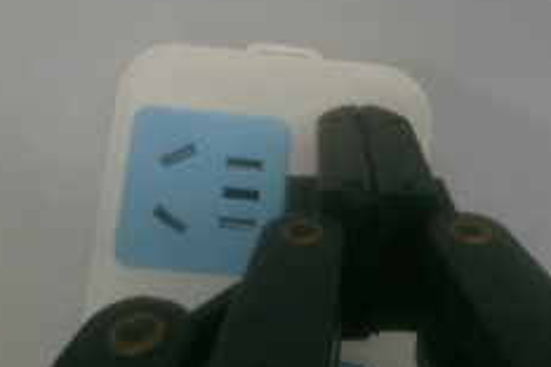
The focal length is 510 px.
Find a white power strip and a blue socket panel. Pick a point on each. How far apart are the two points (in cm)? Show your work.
White power strip: at (166, 116), depth ≈ 11.2 cm
Blue socket panel: at (201, 189), depth ≈ 11.0 cm
Offset across the image ≈ 1.8 cm
Depth offset = 11.2 - 11.0 = 0.2 cm
Distance = √(offset across the image² + depth offset²) = √(1.8² + 0.2²) = 1.8 cm
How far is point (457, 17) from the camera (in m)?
0.150
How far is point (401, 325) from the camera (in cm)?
8.0
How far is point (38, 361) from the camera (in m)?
0.129
